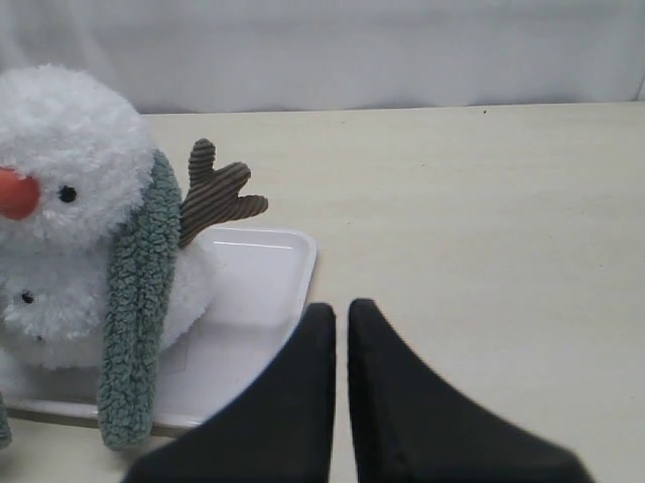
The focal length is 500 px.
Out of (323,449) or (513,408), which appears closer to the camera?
(323,449)

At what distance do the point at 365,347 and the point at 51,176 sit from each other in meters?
0.21

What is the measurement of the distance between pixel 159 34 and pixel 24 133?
479 millimetres

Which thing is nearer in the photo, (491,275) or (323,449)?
(323,449)

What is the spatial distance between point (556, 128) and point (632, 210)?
0.605 ft

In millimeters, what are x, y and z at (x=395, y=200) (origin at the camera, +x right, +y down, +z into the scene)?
(75, -21, 500)

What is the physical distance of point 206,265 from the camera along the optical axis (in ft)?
1.10

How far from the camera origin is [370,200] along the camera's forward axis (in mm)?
502

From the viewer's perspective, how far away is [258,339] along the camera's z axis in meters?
0.36

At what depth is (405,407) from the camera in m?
0.07

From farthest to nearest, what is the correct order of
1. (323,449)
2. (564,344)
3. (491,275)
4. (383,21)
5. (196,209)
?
(383,21) → (491,275) → (564,344) → (196,209) → (323,449)

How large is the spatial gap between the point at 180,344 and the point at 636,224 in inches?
15.89

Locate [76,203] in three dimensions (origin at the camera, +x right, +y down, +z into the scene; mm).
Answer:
(-123, -9, 251)

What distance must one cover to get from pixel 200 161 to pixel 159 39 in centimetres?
46.4

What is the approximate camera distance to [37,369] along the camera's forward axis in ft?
1.12

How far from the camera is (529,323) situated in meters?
0.36

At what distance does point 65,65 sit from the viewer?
2.276 feet

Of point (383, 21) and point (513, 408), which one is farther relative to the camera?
point (383, 21)

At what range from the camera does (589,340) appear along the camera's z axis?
345 millimetres

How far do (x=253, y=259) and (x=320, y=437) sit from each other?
1.229 feet

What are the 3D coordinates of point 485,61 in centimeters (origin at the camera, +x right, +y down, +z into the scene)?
(21.5, -21.0, 65.8)

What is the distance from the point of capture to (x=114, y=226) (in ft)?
0.88

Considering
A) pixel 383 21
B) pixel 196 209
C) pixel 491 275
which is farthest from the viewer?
pixel 383 21
